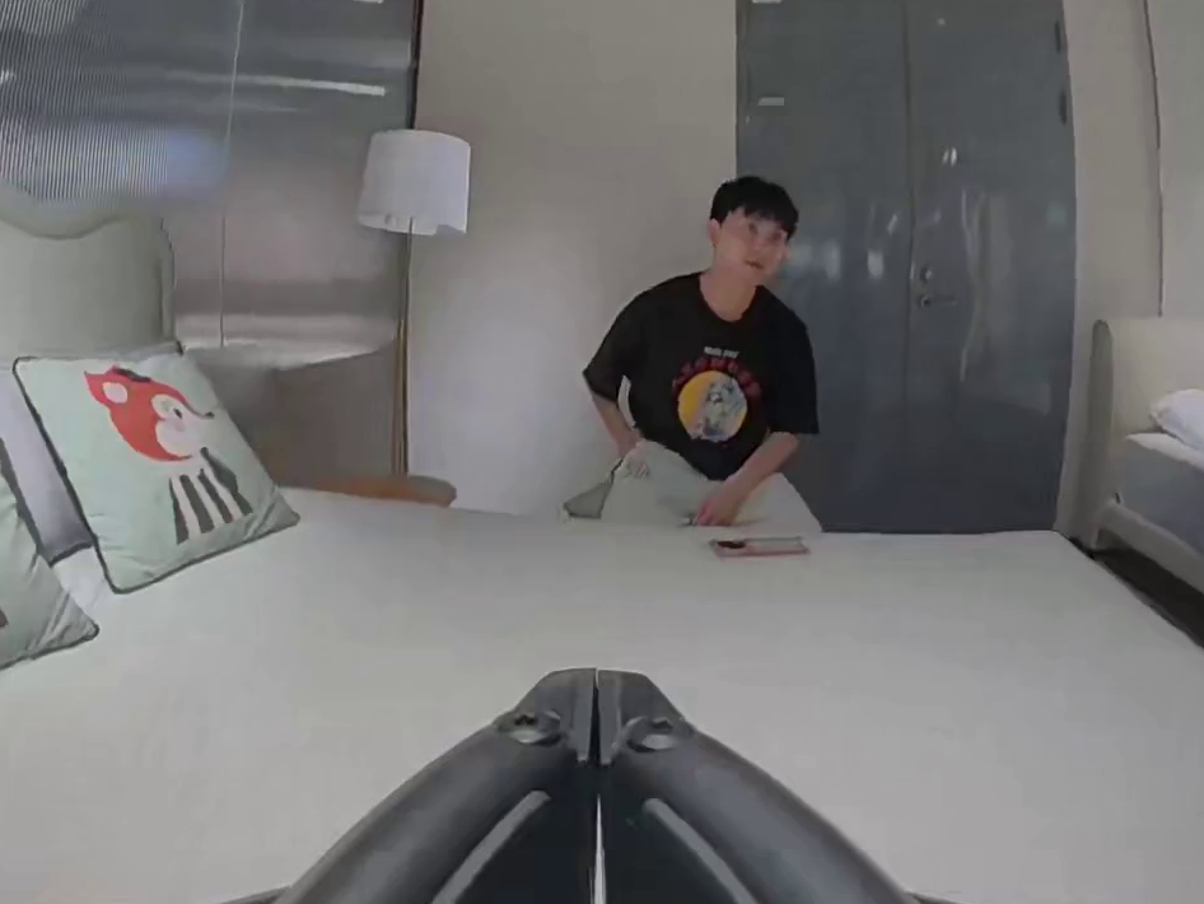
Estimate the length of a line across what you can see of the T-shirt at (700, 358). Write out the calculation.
Actual span ~ 48.6 cm
Edges: (632, 300), (787, 432)
Apparent span = sqrt((787 - 632)**2 + (432 - 300)**2) = 204 px
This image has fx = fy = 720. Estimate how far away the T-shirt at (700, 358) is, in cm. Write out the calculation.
Distance from the camera = focal length * actual span / apparent span = 720 * 48.6 / 204 = 171.5 cm
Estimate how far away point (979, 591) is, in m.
0.975
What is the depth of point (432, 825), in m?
0.069
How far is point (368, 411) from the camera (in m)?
2.696
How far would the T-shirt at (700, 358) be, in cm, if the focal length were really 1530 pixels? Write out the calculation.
Distance from the camera = focal length * actual span / apparent span = 1530 * 48.6 / 204 = 364.5 cm
